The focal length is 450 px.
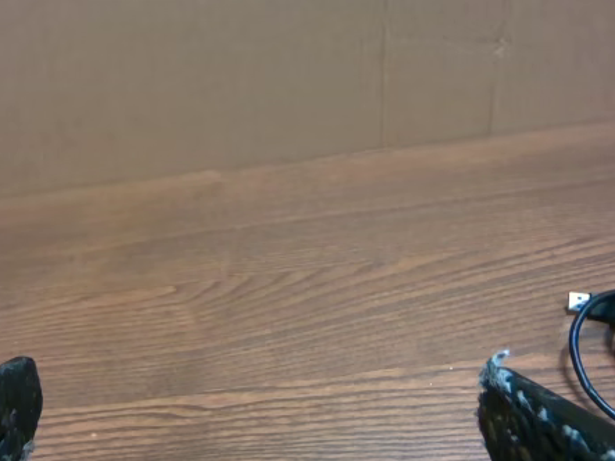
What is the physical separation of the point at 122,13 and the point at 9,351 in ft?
1.292

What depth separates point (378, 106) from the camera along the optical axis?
604 mm

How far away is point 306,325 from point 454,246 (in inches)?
6.45

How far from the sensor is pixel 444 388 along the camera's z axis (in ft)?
0.961

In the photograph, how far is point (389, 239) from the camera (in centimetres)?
43.9

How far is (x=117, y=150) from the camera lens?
592mm

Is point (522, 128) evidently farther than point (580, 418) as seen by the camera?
Yes

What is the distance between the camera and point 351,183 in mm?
547

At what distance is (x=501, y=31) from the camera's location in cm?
57.5

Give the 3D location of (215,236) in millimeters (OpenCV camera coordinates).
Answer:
(-97, 7, 468)

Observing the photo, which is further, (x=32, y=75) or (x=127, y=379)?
(x=32, y=75)

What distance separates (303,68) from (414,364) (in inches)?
15.70

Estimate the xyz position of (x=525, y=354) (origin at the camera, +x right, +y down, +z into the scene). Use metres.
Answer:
(0.144, 0.082, 0.312)

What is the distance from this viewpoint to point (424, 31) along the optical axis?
56.4cm

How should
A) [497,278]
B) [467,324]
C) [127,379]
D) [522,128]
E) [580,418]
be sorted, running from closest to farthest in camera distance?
[580,418], [127,379], [467,324], [497,278], [522,128]

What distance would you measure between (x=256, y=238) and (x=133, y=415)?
0.216 metres

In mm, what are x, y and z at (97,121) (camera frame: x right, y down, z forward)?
(-276, -144, 569)

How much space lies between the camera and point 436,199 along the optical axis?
1.632 feet

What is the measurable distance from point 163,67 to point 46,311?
1.070 feet

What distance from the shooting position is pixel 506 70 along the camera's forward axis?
0.600 meters

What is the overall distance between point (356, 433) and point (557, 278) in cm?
21.6

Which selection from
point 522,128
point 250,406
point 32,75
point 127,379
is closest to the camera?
point 250,406
